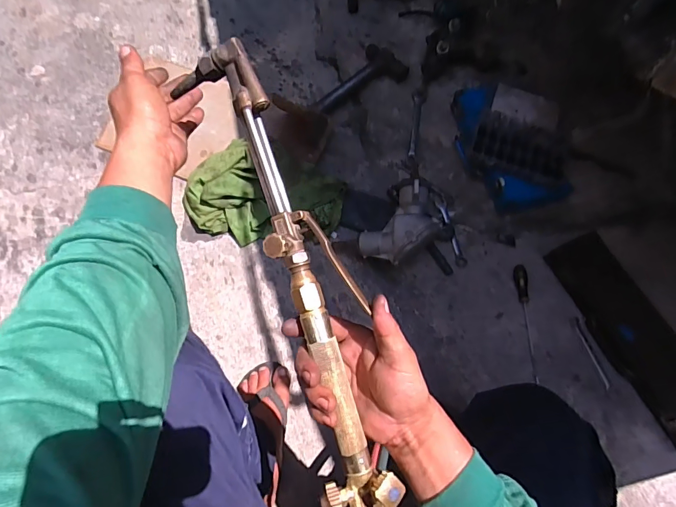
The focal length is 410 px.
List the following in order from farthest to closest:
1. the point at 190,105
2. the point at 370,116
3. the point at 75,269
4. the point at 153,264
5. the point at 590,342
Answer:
the point at 370,116 > the point at 590,342 > the point at 190,105 > the point at 153,264 > the point at 75,269

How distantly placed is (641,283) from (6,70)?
1.726 m

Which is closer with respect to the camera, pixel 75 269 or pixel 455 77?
pixel 75 269

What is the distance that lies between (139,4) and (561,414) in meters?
1.470

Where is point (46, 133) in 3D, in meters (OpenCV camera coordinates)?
(-0.722, -0.299, 1.008)

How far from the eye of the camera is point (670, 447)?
77.4 centimetres

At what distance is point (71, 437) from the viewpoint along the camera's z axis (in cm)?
19.9

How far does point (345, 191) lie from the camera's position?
90.4 centimetres

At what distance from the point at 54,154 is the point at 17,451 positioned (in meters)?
1.020

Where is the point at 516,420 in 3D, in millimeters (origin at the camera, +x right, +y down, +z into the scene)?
(227, 213, 517)

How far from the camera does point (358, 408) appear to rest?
0.378 meters

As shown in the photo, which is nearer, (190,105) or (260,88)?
(260,88)

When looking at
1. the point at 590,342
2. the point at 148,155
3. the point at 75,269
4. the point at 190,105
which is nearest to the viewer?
the point at 75,269

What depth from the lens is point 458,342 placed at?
2.688ft

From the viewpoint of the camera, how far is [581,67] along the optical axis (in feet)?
3.327

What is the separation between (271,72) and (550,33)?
0.764 m

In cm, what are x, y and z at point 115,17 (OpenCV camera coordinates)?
(-65.0, -69.1, 118.9)

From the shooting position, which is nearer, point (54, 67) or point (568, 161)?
point (568, 161)

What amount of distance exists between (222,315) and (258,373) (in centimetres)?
14.6

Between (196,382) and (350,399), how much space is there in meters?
0.135

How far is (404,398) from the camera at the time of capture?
348 millimetres

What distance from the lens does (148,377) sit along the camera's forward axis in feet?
0.863

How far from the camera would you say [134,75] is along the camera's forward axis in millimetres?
391
